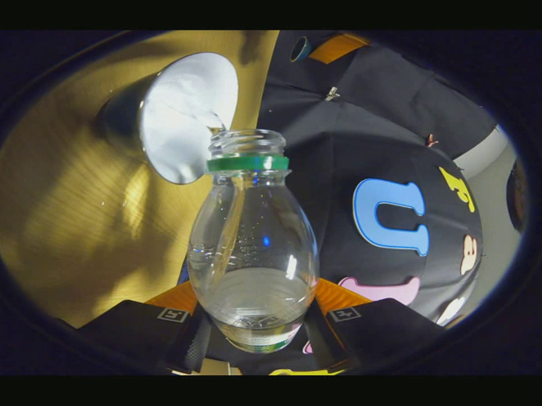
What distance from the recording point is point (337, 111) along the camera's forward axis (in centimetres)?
44.4

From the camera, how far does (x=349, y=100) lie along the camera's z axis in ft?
1.417

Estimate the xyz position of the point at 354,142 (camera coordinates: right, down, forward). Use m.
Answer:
(0.250, -0.204, 0.465)

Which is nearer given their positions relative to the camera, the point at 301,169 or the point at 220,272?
the point at 220,272

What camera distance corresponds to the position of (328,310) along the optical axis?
0.073 m

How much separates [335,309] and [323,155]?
50.8 centimetres

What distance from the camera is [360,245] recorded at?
1.402 ft

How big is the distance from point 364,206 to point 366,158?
6.45 inches

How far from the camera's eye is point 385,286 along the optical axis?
0.381 metres

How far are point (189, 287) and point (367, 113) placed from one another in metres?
0.614

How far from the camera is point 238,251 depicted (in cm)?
7.0

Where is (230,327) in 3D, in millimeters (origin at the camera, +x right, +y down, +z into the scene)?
(-21, 78, 73)

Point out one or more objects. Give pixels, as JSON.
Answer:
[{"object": "water bottle", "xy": [253, 248]}, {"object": "teacup", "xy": [182, 113]}]

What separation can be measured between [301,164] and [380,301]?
497 mm

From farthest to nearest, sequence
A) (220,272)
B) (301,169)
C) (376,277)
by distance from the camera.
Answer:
(301,169)
(376,277)
(220,272)

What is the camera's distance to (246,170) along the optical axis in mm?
68

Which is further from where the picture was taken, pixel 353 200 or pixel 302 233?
pixel 353 200

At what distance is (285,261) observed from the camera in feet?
0.238
